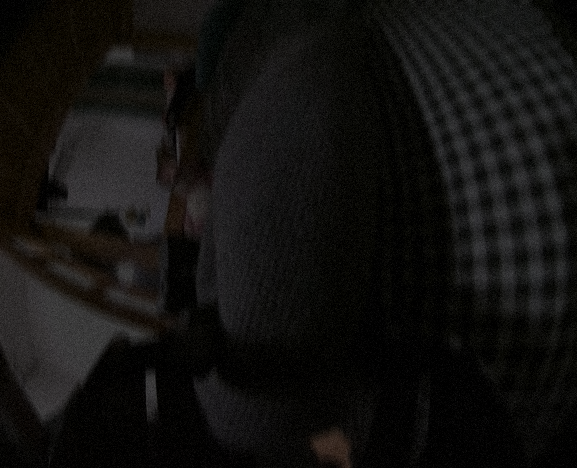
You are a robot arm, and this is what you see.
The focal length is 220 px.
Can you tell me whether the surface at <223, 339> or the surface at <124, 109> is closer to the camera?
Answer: The surface at <223, 339>
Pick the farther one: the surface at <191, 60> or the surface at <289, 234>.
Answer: The surface at <191, 60>
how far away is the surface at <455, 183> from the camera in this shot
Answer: 8.7 cm
